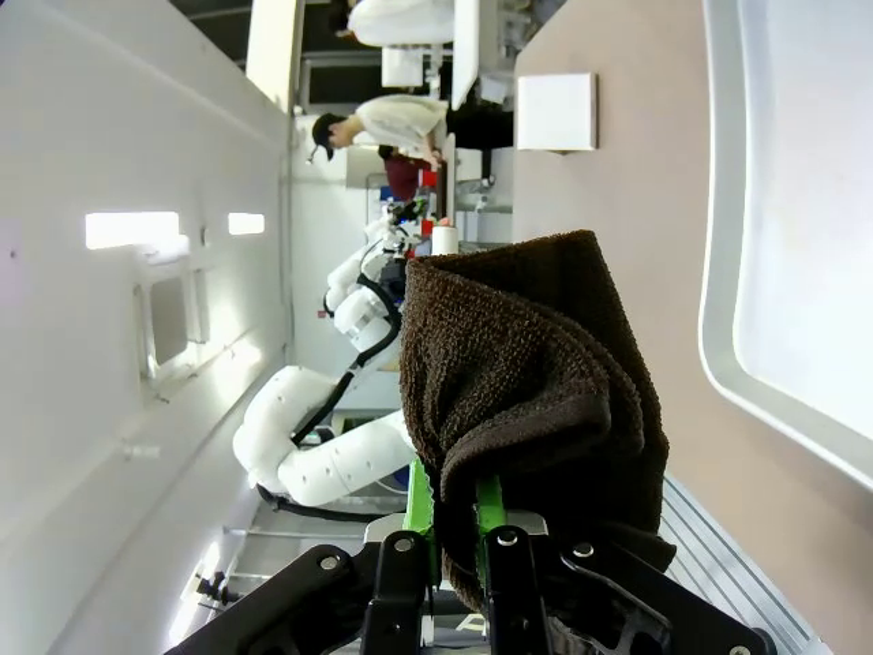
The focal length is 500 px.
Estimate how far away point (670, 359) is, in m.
0.44
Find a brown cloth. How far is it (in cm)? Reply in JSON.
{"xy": [525, 385], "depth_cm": 12.0}
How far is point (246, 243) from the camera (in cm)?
409.0
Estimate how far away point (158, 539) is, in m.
2.40
